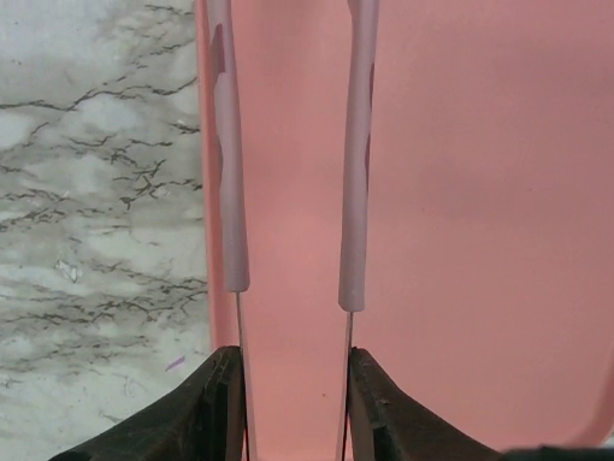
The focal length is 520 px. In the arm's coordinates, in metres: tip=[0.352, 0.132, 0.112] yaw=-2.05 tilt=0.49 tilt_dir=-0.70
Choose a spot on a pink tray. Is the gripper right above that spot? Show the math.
Pink tray: at (550, 107)
Where the gripper would land: (279, 254)
Offset right in the image ~ 0.118 m
Offset up in the image ~ 0.061 m
Image right, in the arm's axes = (cos(yaw), sin(yaw)) = (cos(-2.05), sin(-2.05)) = (-0.461, -0.887)
Image up, in the arm's axes = (-sin(yaw), cos(yaw)) = (0.887, -0.461)
Move = offset right * image right + offset up * image up = 0.118 * (-0.461, -0.887) + 0.061 * (0.887, -0.461) = (0.000, -0.133) m
New position = tip + move = (0.352, 0.132) + (0.000, -0.133) = (0.352, -0.001) m
Distance to move = sqrt(0.000**2 + (-0.133)**2) = 0.133 m
Lined up (within 0.02 m)? 0.133 >= 0.02, so no
